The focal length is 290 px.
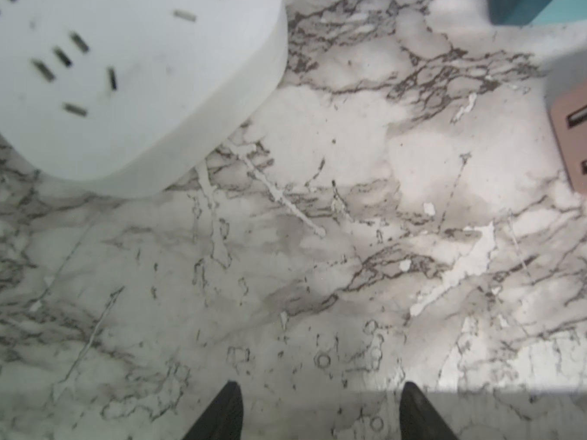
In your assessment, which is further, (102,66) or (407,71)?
(407,71)

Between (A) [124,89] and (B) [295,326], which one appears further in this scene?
(B) [295,326]

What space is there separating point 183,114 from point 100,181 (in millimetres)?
33

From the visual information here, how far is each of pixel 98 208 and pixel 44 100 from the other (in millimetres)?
40

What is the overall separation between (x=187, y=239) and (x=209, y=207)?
0.048 ft

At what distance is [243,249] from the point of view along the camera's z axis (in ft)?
0.386

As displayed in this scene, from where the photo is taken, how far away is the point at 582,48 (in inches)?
4.69

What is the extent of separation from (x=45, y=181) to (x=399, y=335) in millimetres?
151

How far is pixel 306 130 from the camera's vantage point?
0.398 feet

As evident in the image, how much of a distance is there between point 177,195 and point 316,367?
0.084 meters

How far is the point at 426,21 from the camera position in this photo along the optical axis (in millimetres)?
124

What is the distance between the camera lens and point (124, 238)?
0.120 m

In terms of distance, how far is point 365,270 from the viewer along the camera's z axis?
11.4 centimetres

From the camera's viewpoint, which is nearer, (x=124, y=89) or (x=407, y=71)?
(x=124, y=89)

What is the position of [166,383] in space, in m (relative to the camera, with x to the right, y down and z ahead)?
(-0.048, 0.059, 0.114)

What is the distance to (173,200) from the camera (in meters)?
0.121

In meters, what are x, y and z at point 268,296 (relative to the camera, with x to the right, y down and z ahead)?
(-0.009, 0.029, 0.115)

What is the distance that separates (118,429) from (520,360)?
15.9 cm

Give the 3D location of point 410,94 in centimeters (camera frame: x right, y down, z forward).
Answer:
(5.0, -4.9, 12.1)

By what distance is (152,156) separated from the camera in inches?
3.84

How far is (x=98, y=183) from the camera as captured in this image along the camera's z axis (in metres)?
0.098
